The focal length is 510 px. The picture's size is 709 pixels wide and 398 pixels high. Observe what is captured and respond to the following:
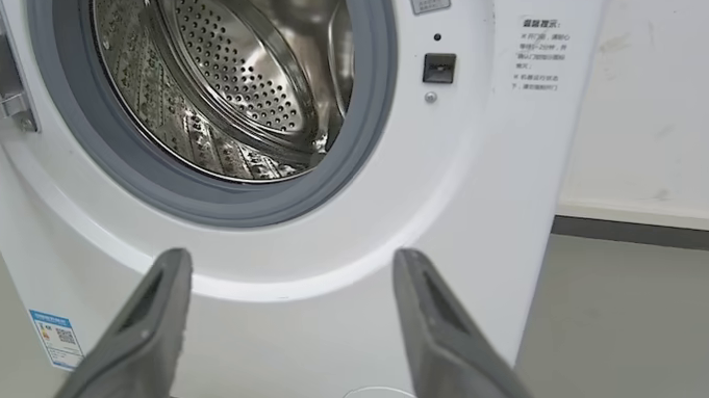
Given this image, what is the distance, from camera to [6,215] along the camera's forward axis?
0.552m

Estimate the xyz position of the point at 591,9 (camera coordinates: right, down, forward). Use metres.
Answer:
(0.144, -0.116, 0.346)

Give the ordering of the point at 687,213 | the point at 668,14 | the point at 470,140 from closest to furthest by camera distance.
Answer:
1. the point at 470,140
2. the point at 668,14
3. the point at 687,213

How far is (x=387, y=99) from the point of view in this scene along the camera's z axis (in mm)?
422

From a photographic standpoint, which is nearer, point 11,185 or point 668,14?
point 11,185

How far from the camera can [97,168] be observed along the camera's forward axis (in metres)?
0.518

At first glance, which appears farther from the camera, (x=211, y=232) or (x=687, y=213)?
(x=687, y=213)

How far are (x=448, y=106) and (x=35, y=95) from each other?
400mm

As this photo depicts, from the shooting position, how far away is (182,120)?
0.742 meters

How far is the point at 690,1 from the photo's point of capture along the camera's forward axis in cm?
86.0

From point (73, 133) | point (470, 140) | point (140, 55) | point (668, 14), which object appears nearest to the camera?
point (470, 140)

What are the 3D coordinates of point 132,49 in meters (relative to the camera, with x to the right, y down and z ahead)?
(-0.319, -0.216, 0.717)

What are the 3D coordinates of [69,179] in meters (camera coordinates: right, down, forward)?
(-0.313, -0.023, 0.530)

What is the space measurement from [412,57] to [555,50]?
0.096 metres

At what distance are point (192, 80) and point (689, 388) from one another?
854mm

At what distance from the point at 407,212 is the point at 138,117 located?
1.134ft

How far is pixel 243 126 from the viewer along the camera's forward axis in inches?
32.89

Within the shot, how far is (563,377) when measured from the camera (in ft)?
2.504

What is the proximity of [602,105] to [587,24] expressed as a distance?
0.665 metres

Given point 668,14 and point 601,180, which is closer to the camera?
point 668,14

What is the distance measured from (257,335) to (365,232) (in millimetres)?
184

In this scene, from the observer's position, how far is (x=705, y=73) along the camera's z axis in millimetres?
903

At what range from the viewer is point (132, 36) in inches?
28.32
